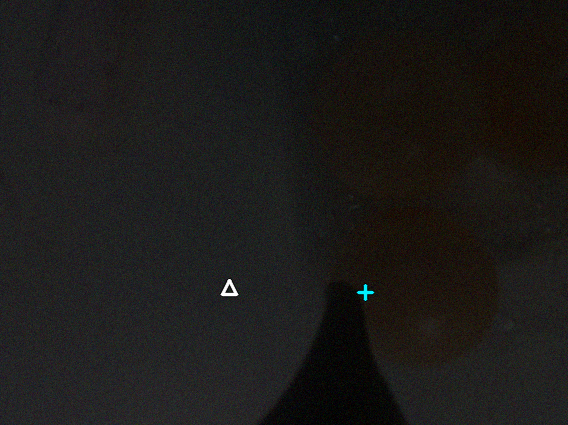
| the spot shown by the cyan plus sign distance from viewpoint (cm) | 15.0 |
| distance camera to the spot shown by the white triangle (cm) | 18.9 |
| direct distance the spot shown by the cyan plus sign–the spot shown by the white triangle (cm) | 5.8 |
